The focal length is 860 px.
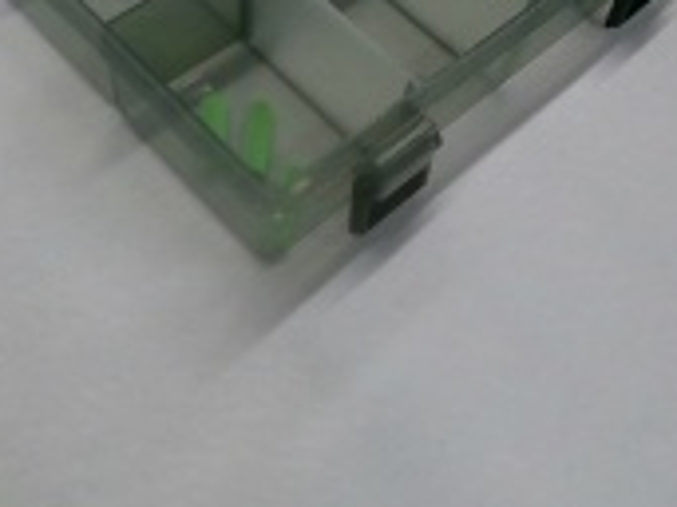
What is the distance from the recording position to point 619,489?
0.698ft

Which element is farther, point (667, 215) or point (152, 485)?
point (667, 215)

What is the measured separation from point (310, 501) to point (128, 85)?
11.0 cm

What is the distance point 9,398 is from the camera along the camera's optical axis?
20.4 cm

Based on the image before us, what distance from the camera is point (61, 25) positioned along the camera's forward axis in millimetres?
238

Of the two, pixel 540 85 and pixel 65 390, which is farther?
pixel 540 85

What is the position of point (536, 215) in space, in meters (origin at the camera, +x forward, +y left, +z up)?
(0.246, -0.056, 0.011)

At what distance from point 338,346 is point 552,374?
0.06 meters

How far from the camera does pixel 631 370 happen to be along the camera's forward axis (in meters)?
0.23

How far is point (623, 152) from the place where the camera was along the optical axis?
260mm

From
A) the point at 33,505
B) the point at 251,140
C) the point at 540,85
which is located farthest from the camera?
the point at 540,85

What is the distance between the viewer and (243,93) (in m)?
0.25

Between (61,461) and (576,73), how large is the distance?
0.624ft

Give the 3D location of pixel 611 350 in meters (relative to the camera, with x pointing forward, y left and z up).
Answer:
(0.229, -0.072, -0.025)

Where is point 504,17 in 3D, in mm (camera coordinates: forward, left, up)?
(244, -47, 67)

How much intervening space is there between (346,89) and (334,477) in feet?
0.34

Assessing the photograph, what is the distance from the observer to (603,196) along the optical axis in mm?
252

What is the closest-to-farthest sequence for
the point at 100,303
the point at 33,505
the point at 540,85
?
1. the point at 33,505
2. the point at 100,303
3. the point at 540,85

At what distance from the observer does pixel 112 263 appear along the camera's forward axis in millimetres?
224

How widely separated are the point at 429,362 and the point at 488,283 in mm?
29

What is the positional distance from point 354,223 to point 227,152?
4.7 cm

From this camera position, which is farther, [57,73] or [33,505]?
[57,73]

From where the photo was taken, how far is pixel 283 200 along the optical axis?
0.19 meters
